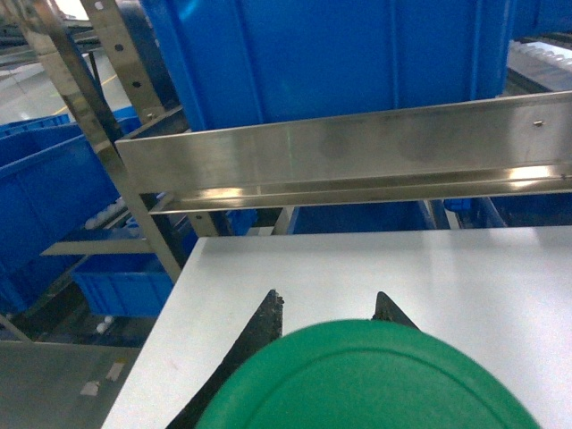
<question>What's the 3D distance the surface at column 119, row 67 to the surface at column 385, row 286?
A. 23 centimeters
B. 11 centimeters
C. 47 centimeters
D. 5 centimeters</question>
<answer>C. 47 centimeters</answer>
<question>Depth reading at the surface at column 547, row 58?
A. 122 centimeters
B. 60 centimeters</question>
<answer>B. 60 centimeters</answer>
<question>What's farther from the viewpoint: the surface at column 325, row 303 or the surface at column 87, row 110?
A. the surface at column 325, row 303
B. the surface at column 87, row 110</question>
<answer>B. the surface at column 87, row 110</answer>
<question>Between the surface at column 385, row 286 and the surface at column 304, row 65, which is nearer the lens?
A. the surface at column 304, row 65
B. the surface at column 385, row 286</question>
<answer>A. the surface at column 304, row 65</answer>
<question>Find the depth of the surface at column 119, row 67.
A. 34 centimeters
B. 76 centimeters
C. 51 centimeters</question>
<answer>C. 51 centimeters</answer>
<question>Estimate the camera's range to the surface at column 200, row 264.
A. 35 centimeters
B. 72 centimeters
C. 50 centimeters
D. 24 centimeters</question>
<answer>C. 50 centimeters</answer>
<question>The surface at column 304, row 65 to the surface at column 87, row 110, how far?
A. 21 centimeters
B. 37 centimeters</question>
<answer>B. 37 centimeters</answer>
